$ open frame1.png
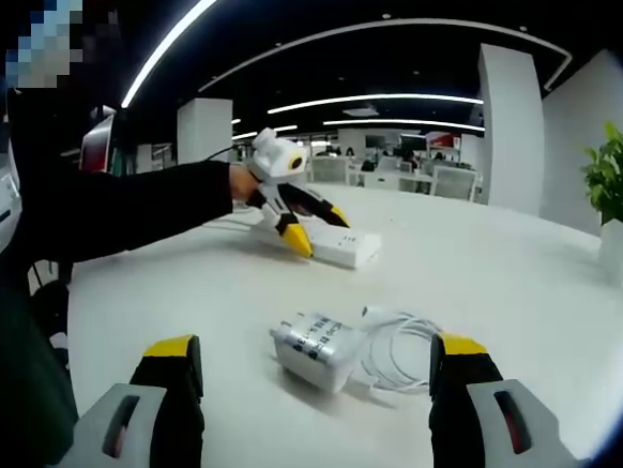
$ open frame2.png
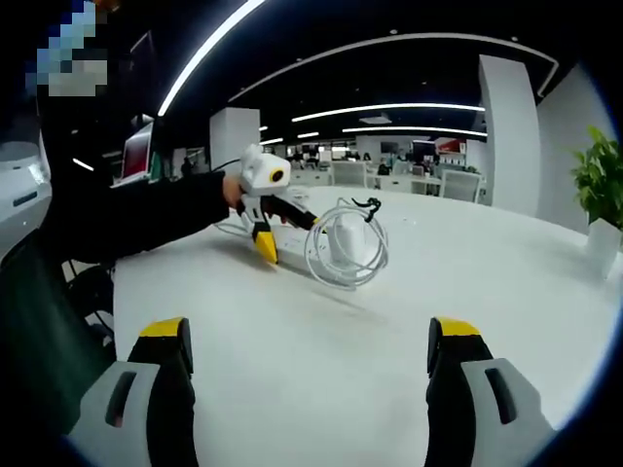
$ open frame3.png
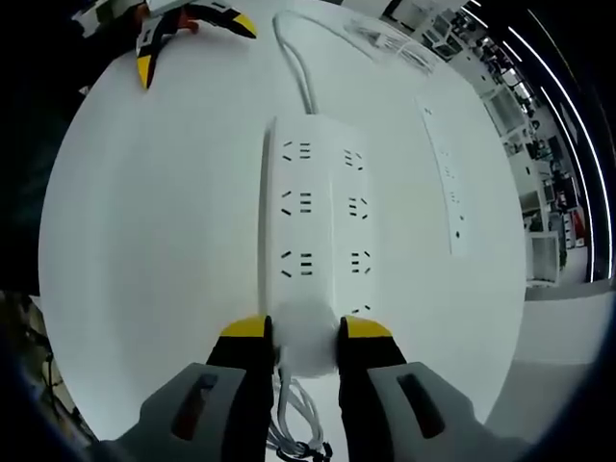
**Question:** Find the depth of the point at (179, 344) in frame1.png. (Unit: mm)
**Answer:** Approximately 83 mm.

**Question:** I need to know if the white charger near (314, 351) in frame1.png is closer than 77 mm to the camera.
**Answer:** Nope.

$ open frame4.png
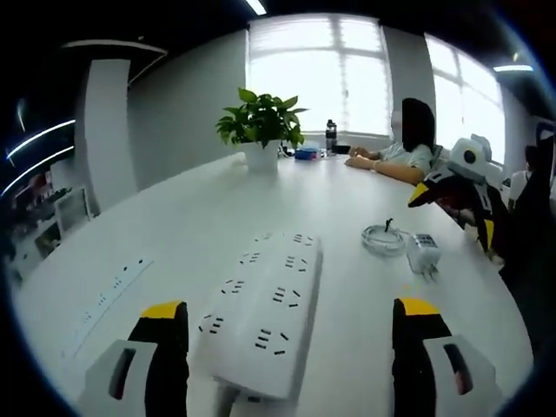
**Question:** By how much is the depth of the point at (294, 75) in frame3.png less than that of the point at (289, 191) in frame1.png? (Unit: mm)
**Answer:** 180 mm.

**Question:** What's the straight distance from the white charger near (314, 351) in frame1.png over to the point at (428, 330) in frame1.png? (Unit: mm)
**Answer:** Approximately 116 mm.

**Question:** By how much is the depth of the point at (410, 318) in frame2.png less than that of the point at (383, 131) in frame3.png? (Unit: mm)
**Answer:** 49 mm.

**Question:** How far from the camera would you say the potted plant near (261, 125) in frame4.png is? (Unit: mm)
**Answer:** Approximately 618 mm.

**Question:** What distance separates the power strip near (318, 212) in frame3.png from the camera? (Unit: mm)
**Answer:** Approximately 149 mm.

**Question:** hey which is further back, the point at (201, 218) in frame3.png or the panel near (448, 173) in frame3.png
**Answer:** The panel near (448, 173) in frame3.png.

